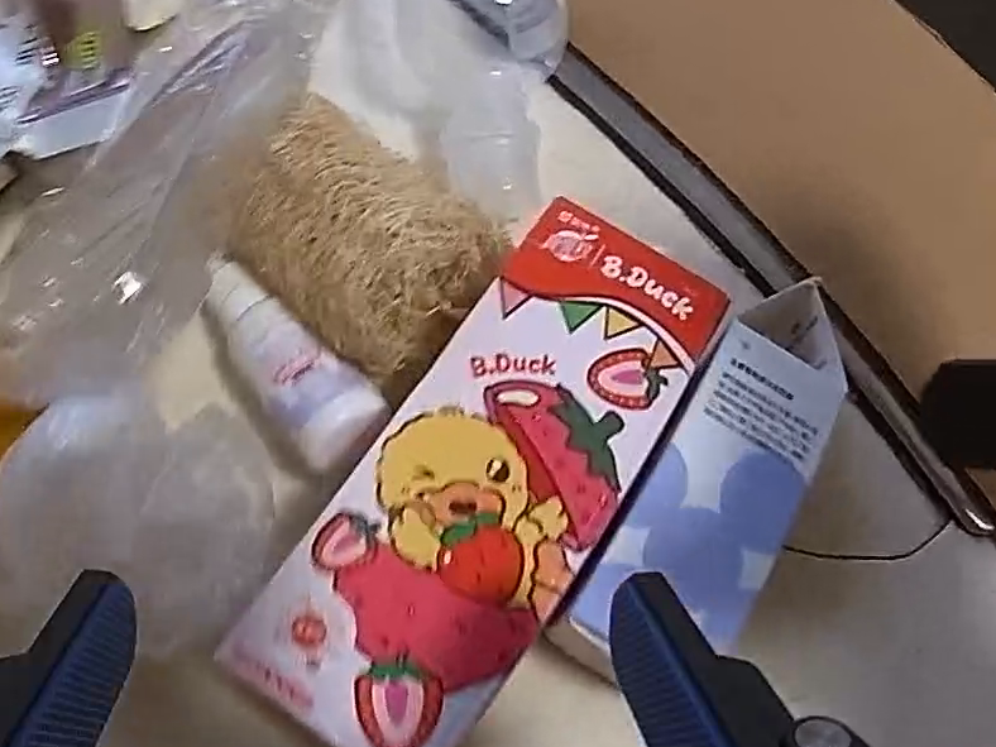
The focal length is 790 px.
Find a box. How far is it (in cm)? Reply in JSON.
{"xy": [580, 345], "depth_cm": 17.7}
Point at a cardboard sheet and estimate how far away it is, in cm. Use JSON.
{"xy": [889, 168], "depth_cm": 21.9}
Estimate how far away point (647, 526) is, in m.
0.160
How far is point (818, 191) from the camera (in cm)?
21.4
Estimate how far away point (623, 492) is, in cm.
16.4
